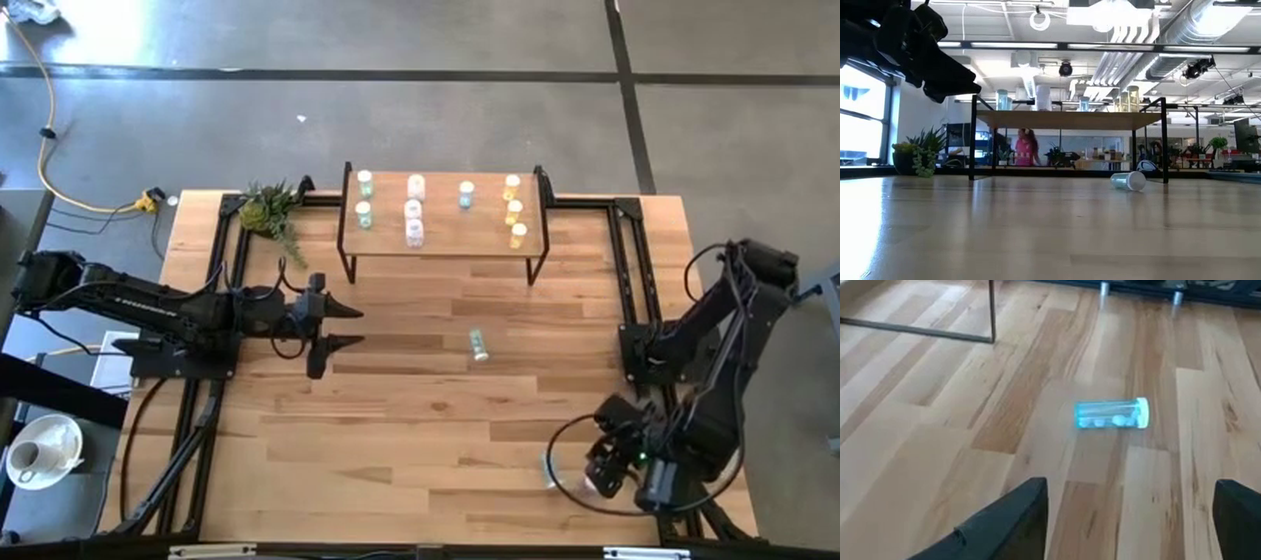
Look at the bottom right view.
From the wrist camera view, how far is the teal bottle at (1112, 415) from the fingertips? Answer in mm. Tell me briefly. approx 264 millimeters
